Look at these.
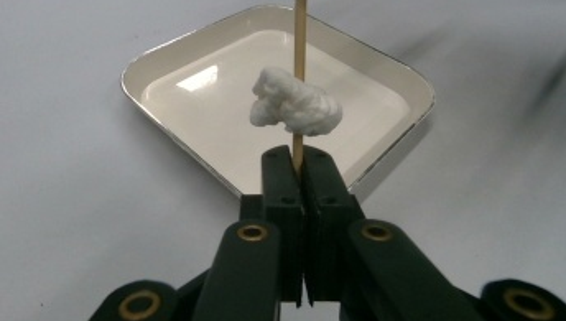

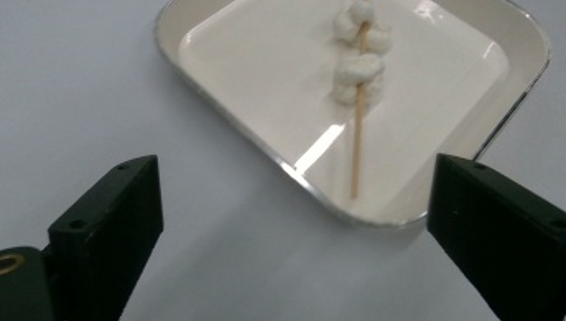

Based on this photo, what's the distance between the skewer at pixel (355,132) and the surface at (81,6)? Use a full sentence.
Going straight from the skewer at pixel (355,132) to the surface at (81,6) covers 16.1 cm.
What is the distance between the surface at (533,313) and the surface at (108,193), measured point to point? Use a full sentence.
The Euclidean distance from the surface at (533,313) to the surface at (108,193) measures 8.7 cm.
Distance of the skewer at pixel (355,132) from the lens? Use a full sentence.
From where the picture was taken, the skewer at pixel (355,132) is about 16.3 cm away.
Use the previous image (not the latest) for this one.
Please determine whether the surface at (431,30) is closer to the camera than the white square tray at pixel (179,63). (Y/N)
N
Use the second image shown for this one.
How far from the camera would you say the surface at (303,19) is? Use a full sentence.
The depth of the surface at (303,19) is 19.3 cm.
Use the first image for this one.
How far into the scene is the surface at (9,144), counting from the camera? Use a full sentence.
The depth of the surface at (9,144) is 18.2 cm.
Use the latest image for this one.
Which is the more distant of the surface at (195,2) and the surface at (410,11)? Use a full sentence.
Of the surface at (195,2) and the surface at (410,11), the more distant from the viewpoint is the surface at (410,11).
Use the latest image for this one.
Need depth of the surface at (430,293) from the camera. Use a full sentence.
From where the picture was taken, the surface at (430,293) is about 14.2 cm away.
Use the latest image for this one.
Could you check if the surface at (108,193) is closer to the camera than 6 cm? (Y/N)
N
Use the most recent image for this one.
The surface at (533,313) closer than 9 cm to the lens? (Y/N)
Y
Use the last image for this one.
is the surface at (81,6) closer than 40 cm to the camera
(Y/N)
Y
